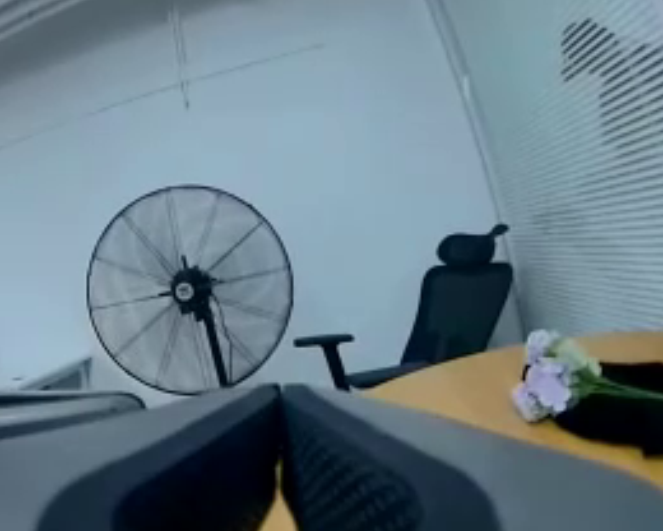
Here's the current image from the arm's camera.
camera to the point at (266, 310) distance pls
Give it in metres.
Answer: approx. 1.368 metres
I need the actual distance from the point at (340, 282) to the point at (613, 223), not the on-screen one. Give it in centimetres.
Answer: approx. 118.7 centimetres
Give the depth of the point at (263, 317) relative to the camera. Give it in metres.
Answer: approx. 1.373 metres
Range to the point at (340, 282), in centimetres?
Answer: approx. 186.2 centimetres
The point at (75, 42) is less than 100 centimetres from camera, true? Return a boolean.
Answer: false
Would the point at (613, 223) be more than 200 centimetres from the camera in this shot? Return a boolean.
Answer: false
